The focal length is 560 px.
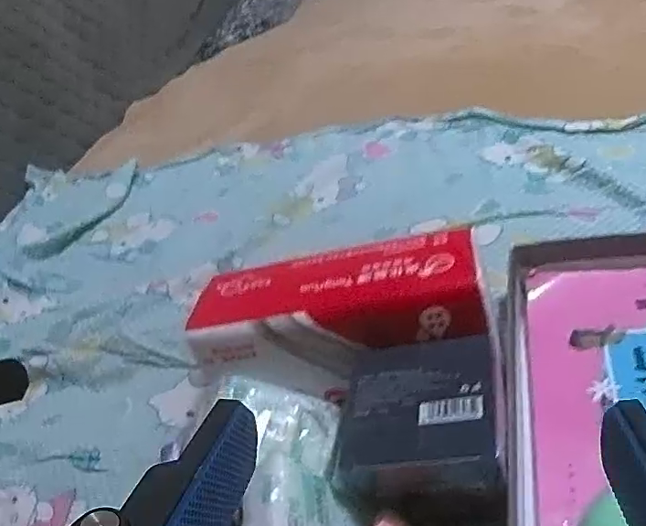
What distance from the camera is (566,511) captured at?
0.790 ft

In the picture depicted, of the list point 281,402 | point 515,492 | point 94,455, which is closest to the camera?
point 515,492

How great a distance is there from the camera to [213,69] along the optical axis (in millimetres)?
1160

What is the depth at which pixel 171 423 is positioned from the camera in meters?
0.382

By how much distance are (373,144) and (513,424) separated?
43.1 cm

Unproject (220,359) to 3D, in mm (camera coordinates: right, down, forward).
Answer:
(-62, 57, 330)

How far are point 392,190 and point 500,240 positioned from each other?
0.477ft

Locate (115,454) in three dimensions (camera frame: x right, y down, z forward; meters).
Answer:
(-0.150, 0.131, 0.364)

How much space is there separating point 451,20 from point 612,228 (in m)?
0.765

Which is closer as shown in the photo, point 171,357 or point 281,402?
point 281,402

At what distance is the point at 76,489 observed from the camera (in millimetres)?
346

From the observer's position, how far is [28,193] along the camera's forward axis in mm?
808

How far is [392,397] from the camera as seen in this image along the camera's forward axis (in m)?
0.265

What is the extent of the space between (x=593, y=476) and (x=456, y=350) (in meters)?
0.099

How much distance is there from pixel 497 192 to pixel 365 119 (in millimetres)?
260

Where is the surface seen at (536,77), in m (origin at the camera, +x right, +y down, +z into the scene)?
(0.282, -0.253, 0.695)

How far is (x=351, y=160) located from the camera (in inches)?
24.09

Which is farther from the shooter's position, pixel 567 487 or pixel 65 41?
pixel 65 41

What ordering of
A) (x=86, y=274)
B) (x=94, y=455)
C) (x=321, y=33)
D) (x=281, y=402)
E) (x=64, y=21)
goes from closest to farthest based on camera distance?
(x=281, y=402)
(x=94, y=455)
(x=86, y=274)
(x=64, y=21)
(x=321, y=33)

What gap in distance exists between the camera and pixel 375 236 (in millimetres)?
503

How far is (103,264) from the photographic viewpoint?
0.602 metres

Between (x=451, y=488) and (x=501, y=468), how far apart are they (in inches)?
1.11

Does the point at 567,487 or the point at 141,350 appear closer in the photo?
the point at 567,487
